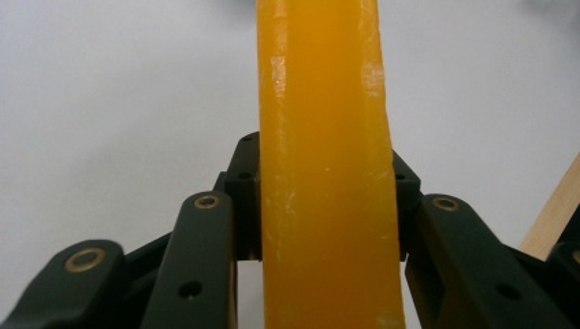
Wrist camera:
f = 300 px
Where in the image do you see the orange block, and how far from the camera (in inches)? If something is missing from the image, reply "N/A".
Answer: (324, 165), 2.8 inches
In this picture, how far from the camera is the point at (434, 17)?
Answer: 10.2 inches
